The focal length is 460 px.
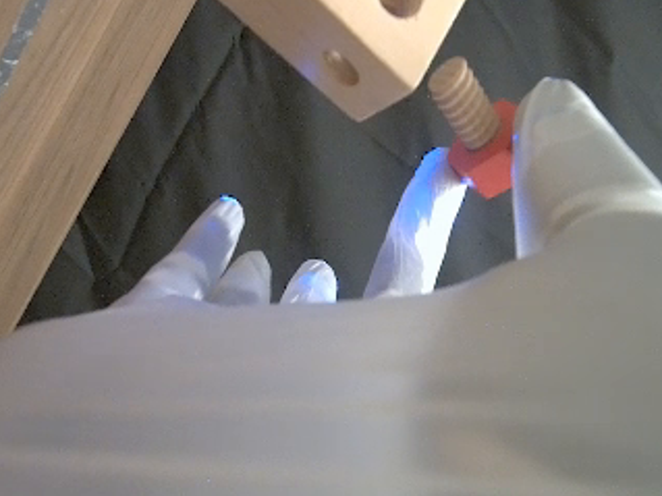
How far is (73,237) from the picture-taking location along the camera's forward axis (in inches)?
20.08

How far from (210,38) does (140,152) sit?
0.138m

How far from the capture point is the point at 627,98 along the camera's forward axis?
625 millimetres

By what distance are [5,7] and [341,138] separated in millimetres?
368

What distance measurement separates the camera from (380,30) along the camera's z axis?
10.4 cm

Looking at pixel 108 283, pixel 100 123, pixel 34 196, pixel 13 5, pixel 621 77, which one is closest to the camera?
pixel 13 5

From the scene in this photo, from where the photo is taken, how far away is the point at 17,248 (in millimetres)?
397

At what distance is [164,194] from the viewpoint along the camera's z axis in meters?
0.522

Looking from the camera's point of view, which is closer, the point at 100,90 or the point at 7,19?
the point at 7,19

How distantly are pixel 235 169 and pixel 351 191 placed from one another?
140 millimetres

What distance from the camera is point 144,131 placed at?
1.668 ft

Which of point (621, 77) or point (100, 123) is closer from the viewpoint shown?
point (100, 123)

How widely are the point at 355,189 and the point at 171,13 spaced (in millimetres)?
258

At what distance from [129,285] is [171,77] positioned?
221 mm

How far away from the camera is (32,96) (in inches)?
11.49

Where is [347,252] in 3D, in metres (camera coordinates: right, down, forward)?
(0.020, 0.006, 0.573)

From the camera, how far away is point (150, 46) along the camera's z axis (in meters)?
0.442

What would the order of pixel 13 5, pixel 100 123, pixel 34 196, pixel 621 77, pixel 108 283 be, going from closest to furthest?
pixel 13 5 → pixel 34 196 → pixel 100 123 → pixel 108 283 → pixel 621 77

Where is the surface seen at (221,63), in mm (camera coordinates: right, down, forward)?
(-121, -186, 516)

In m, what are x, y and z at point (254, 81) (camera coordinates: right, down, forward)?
(-0.087, -0.171, 0.527)

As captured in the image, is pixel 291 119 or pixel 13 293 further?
pixel 291 119

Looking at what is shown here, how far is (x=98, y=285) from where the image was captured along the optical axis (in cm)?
52.7

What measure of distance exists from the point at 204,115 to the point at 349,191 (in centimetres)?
18.5
